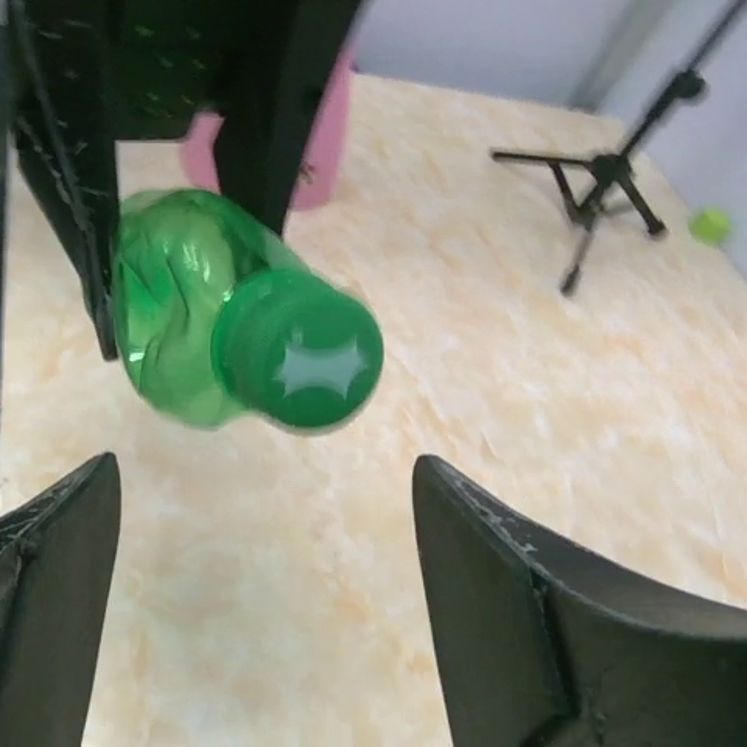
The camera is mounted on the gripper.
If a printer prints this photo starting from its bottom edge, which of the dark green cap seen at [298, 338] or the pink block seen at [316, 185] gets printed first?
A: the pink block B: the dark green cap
B: the dark green cap

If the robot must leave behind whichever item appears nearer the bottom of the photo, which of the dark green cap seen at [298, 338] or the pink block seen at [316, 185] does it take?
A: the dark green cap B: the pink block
B: the pink block

